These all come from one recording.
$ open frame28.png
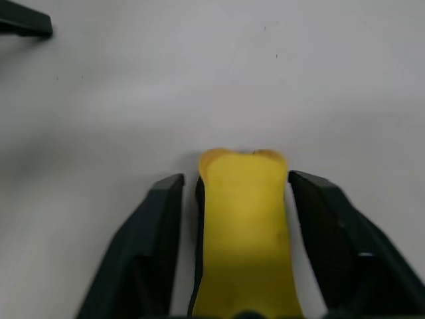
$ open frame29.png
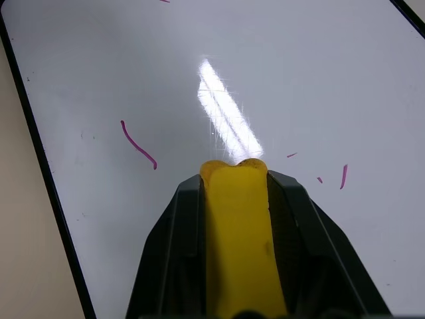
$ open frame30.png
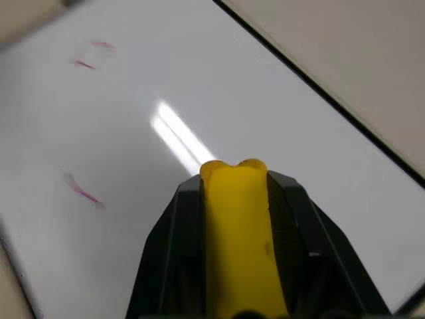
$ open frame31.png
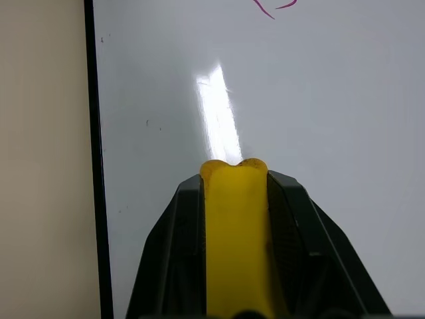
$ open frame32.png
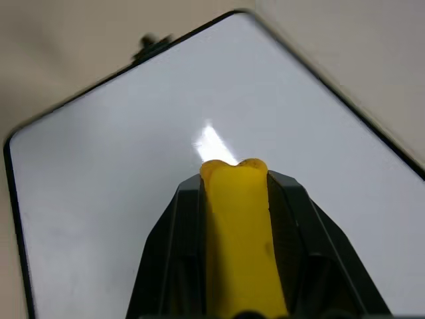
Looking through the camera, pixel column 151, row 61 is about 19.0 centimeters away.
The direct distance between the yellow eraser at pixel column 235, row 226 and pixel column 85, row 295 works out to 9.9 centimeters.
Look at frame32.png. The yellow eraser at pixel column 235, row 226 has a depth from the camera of 8.8 centimeters.
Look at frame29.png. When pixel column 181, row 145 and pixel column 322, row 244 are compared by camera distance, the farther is pixel column 181, row 145.
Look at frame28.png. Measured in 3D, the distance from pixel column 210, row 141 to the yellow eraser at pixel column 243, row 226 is 5.4 centimeters.
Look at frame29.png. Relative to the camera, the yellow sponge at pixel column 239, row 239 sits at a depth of 8.5 centimeters.
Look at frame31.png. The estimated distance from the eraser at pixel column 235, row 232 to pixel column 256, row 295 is 1.9 centimeters.
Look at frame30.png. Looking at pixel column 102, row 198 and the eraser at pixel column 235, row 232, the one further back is pixel column 102, row 198.
